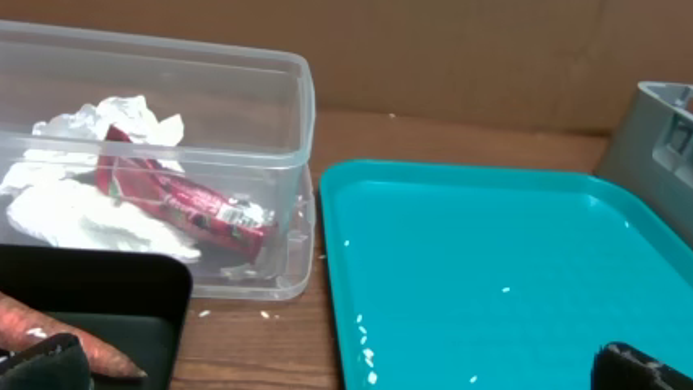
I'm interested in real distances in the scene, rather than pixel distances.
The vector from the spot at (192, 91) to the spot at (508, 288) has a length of 11.5 inches.
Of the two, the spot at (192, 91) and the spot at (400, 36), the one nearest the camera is the spot at (192, 91).
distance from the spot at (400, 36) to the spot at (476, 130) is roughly 5.6 inches
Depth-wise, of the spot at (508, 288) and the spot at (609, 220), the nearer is the spot at (508, 288).
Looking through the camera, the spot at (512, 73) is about 23.8 inches away.
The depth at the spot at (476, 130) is 24.3 inches.
